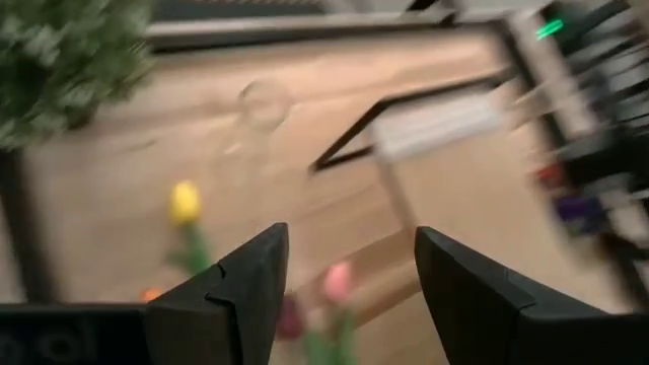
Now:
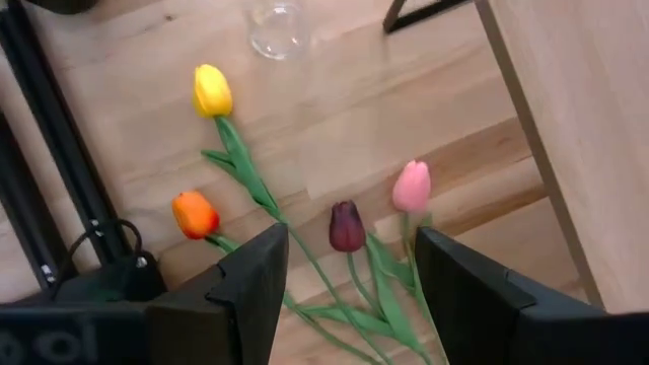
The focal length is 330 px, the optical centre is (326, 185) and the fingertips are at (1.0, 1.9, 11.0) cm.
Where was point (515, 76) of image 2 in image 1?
[405, 199]
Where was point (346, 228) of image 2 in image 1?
[288, 317]
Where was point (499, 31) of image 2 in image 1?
[393, 173]
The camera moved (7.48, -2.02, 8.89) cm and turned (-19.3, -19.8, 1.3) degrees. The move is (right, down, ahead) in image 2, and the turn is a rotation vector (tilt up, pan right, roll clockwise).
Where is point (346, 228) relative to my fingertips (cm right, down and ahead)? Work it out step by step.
Same point in image 1: (288, 317)
Lens distortion: small
Without the rotation = (288, 317) rotated by (19.3, 19.8, -1.3) degrees = (405, 199)
Parallax in x = 405 - 346 = 59 px
Pixels from centre = 405 - 326 = 79 px
Depth = (focal length * move right - pixels from centre * move ahead) / parallax = (330 * 7.48 - 79 * 8.89) / 59 = (2468.4 - 702.31) / 59 = 1766.09 / 59 = 29.9 cm
Right of the camera = (x - centre x) * depth / focal length = (346 - 326) * 29.9 / 330 = 1.8 cm
Down from the camera = (y - centre y) * depth / focal length = (228 - 185) * 29.9 / 330 = 3.9 cm
From the fingertips = (right, down, depth) - fingertips = (1.8, 3.9, 29.9) - (1.0, 1.9, 11.0) = (0.8, 2.0, 18.9) cm
Is that point where the fingertips would close? no
